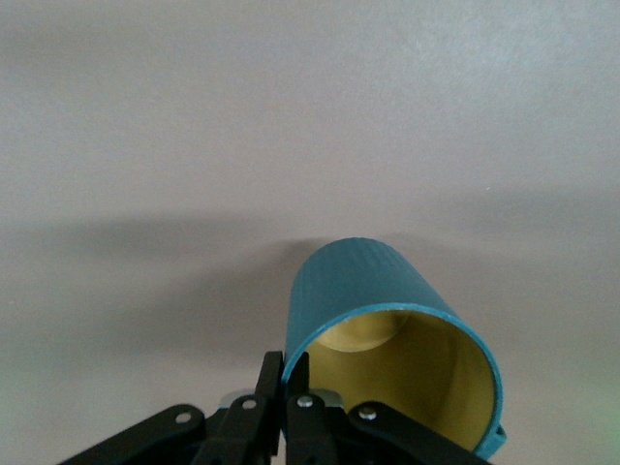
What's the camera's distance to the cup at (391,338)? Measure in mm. about 232 millimetres
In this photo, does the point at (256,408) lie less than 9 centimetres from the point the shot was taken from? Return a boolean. false
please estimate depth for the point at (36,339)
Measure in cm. about 31.1 centimetres
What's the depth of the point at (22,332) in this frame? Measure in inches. about 12.2 inches
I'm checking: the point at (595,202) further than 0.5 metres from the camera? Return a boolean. false
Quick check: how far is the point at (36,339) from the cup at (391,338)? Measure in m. about 0.292 metres
